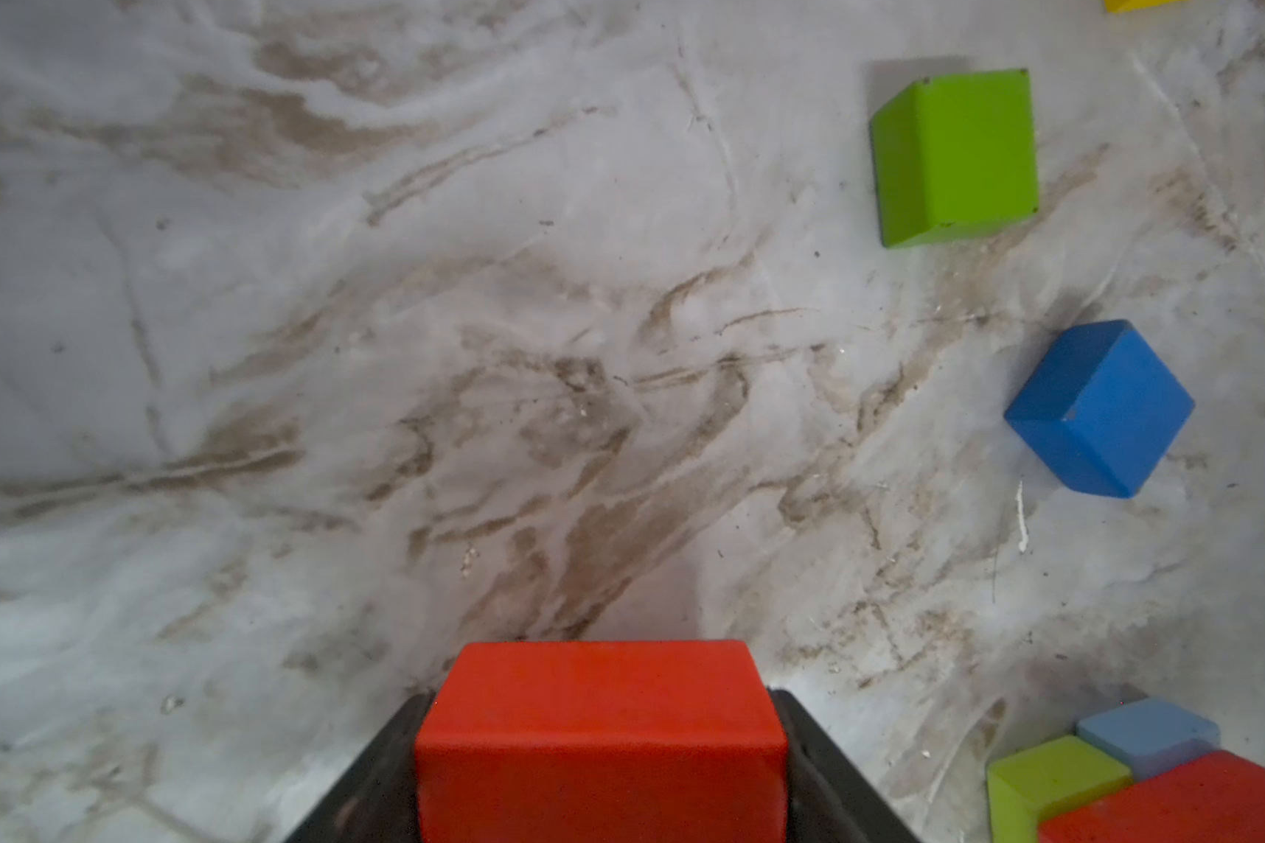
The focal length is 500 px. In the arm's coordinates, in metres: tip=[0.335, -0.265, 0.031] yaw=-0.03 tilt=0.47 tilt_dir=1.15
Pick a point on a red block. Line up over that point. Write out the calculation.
Red block: pixel (597, 742)
Going straight down, the gripper lands at: (602, 731)
Error right in the picture ~ -0.003 m
Error up in the picture ~ 0.008 m (measured parallel to the ground, though from here the point appears below the landing spot)
Picture right, in the arm's axes = (cos(yaw), sin(yaw)) = (cos(-0.03), sin(-0.03)) = (1.000, -0.030)
Picture up, in the arm's axes = (-sin(yaw), cos(yaw)) = (0.030, 1.000)
Move = error right * picture right + error up * picture up = -0.003 * (1.000, -0.030) + 0.008 * (0.030, 1.000) = (-0.003, 0.008) m
Goal = tip + move = (0.335, -0.265) + (-0.003, 0.008) = (0.332, -0.257) m
Length of the move = sqrt((-0.003)**2 + 0.008**2) = 0.009 m
Lined up to begin with (within 0.02 m)? 0.009 < 0.02, so yes
